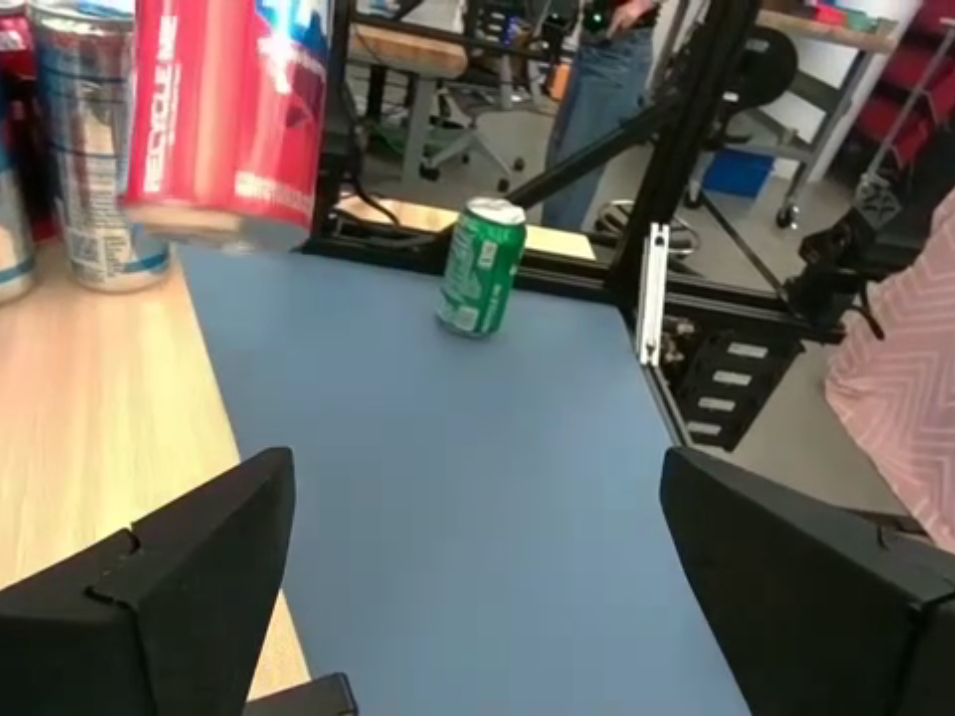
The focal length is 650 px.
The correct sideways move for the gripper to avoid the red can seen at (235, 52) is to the right.
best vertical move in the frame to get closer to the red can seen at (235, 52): up
